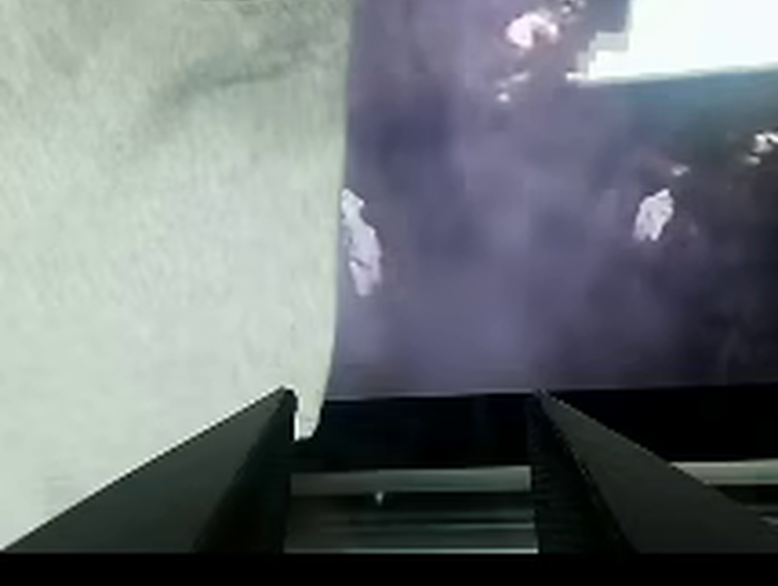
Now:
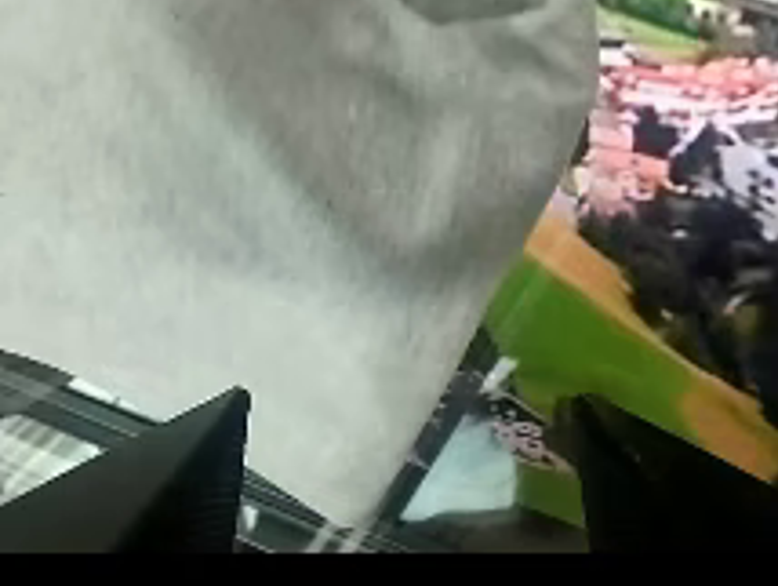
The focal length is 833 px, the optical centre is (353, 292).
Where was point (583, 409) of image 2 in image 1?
on the gripper
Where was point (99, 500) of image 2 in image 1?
on the gripper
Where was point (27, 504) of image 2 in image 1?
on the gripper
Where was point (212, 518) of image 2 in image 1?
on the gripper
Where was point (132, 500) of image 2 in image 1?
on the gripper
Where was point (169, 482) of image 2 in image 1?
on the gripper
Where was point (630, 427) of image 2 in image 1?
on the gripper
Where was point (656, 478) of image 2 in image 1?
on the gripper
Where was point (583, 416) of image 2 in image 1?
on the gripper
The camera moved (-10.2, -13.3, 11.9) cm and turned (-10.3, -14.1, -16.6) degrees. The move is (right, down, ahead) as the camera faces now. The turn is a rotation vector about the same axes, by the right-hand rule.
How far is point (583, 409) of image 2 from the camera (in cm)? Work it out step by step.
In image 1: it moves with the camera, so can't triangulate
Depth by eye ≈ 15.9 cm
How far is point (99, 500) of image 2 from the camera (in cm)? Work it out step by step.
In image 1: it moves with the camera, so can't triangulate
Depth by eye ≈ 11.2 cm
